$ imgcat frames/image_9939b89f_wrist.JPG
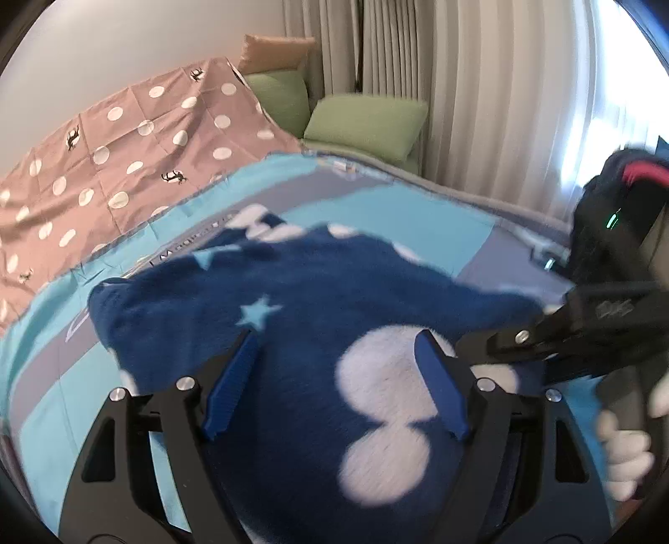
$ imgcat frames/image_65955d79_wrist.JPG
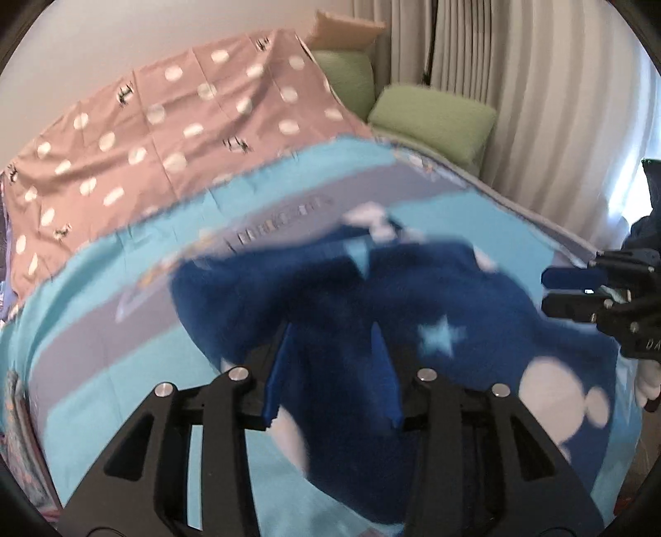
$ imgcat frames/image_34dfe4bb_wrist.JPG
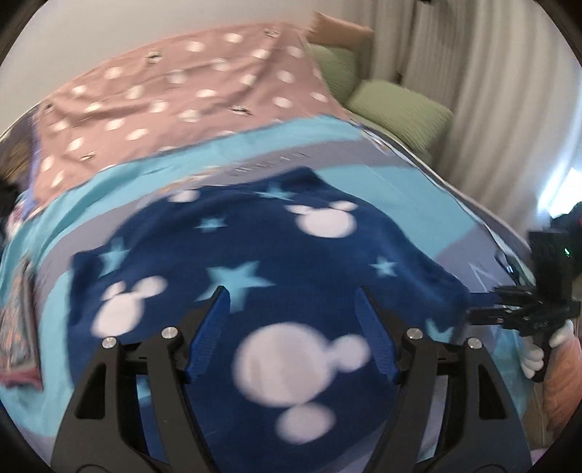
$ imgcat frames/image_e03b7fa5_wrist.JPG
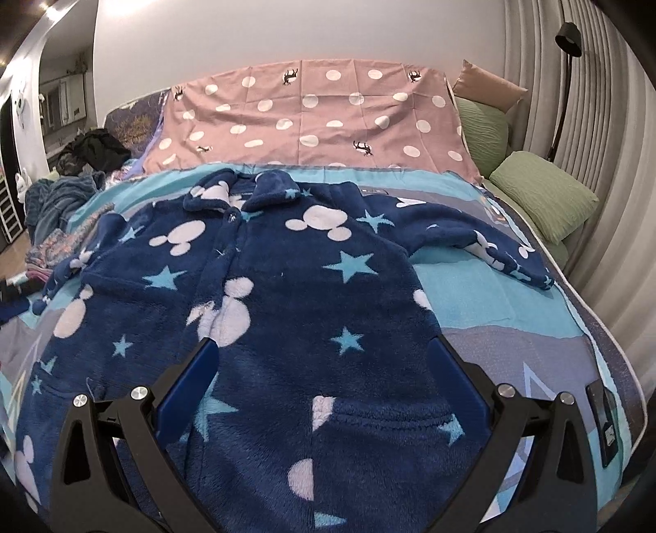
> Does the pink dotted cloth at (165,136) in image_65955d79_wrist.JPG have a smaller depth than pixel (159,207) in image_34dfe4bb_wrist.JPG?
Nope
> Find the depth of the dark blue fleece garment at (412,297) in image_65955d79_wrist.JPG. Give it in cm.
16.1
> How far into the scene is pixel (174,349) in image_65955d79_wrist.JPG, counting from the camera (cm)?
20.0
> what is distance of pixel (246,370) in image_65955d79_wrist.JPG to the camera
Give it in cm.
7.2
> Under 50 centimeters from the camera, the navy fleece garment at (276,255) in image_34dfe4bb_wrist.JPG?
Yep
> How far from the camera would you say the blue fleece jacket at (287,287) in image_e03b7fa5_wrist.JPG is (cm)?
23.8
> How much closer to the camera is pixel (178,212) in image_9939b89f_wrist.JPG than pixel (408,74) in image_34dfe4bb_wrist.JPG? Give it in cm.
35.0
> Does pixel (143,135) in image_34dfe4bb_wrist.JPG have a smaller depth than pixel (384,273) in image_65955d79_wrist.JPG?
Nope
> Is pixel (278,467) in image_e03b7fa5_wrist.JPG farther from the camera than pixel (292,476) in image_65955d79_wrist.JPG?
Nope
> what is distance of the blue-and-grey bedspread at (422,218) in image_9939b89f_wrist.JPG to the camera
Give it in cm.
42.0
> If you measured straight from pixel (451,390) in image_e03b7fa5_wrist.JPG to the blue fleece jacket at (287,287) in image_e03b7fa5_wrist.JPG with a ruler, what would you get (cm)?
18.2
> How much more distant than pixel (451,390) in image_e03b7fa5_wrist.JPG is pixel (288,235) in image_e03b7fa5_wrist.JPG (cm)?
23.5
